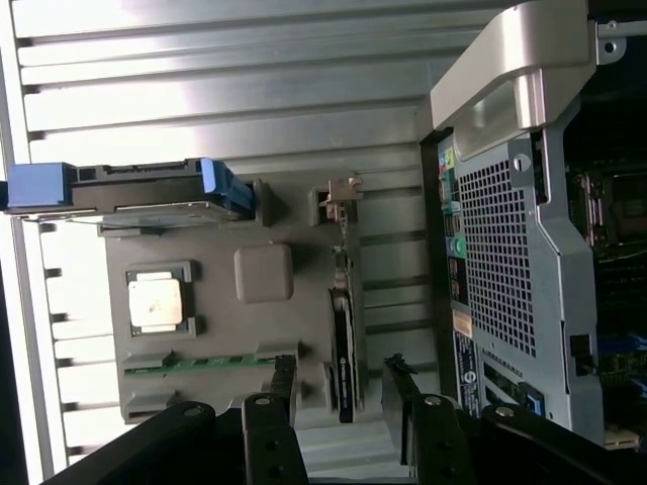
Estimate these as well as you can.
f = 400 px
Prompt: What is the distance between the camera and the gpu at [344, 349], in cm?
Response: 27.2cm

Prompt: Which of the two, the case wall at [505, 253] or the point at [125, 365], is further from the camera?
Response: the point at [125, 365]

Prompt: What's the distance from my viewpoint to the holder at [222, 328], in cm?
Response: 34.3cm

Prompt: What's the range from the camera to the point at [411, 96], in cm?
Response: 34.9cm

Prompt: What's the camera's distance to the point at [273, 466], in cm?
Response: 7.5cm

